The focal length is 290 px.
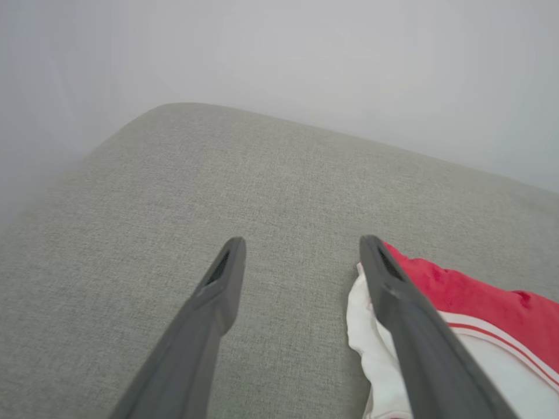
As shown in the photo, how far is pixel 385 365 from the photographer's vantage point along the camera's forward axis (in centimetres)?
17.8

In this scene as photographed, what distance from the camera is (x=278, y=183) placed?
12.56 inches

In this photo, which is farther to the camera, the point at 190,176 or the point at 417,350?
the point at 190,176

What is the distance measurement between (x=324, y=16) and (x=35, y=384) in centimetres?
57.0

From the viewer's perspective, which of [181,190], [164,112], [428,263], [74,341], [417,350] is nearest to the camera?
[417,350]

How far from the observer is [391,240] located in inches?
10.57

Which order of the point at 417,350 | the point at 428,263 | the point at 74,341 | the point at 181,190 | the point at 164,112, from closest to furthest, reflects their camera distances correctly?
the point at 417,350 < the point at 74,341 < the point at 428,263 < the point at 181,190 < the point at 164,112

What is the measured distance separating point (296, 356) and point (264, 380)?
0.082ft

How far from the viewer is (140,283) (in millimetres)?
221

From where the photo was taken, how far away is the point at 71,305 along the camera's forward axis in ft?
0.675

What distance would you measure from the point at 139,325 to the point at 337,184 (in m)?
0.232

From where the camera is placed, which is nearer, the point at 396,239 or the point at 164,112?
the point at 396,239

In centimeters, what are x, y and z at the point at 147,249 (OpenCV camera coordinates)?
(-10.6, 3.2, 24.2)

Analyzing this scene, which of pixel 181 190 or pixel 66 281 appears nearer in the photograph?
pixel 66 281

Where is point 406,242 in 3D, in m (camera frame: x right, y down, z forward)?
(0.123, 0.032, 0.269)

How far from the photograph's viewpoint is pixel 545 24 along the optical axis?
0.407m

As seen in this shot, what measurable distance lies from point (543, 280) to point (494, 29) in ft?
1.412

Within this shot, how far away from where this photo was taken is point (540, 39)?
0.423m

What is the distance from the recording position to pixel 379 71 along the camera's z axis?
20.10 inches

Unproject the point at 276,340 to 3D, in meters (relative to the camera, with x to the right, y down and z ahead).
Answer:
(-0.001, 0.089, 0.199)

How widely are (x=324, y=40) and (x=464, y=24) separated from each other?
0.784ft

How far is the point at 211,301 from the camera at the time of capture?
75mm

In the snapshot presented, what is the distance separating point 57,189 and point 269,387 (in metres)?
0.275
